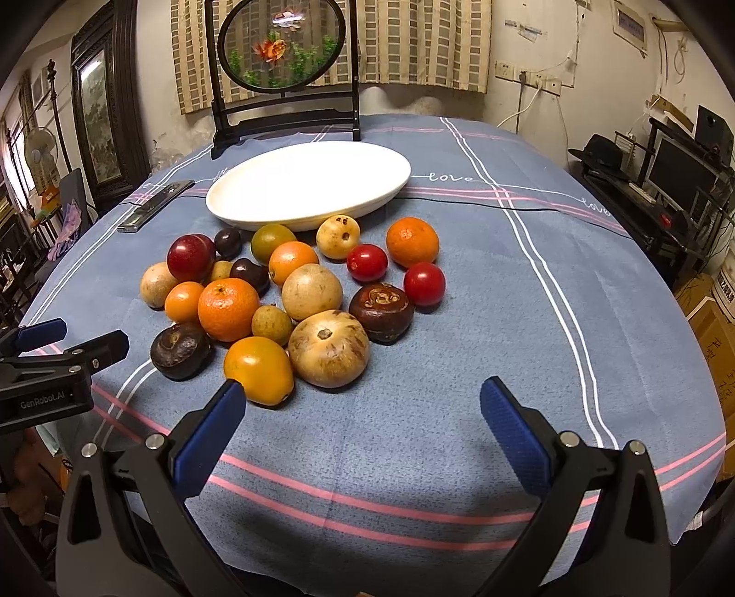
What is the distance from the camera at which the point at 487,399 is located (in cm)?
10.0

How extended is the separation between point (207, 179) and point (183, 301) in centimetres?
36.0

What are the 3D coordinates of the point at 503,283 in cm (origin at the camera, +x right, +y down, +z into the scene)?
(11.7, -1.4, 21.6)

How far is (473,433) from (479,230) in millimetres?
207

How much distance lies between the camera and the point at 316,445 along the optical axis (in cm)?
13.0

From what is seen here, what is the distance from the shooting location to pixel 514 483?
10.5cm

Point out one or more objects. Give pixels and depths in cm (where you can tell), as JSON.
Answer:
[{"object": "framed round screen", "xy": [282, 46]}, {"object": "blue striped tabletop", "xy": [459, 322], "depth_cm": 18.9}, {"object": "white oval dish", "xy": [308, 184], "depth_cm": 34.9}, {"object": "large tan fruit", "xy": [328, 348], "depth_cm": 14.4}, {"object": "small orange fruit", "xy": [258, 370], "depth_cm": 13.6}]

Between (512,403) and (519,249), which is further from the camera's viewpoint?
(519,249)

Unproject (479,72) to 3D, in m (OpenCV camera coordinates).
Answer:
(0.449, -0.885, 0.762)

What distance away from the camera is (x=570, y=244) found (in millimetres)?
252

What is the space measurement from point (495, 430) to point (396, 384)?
0.074 metres

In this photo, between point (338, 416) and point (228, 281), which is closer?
point (338, 416)

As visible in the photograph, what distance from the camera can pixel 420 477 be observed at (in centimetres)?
11.5

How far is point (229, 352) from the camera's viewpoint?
0.143 meters

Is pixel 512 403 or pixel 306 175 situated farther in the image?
pixel 306 175

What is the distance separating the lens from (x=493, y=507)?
0.098 metres

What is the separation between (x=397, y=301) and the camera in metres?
0.179

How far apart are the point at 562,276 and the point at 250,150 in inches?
23.32
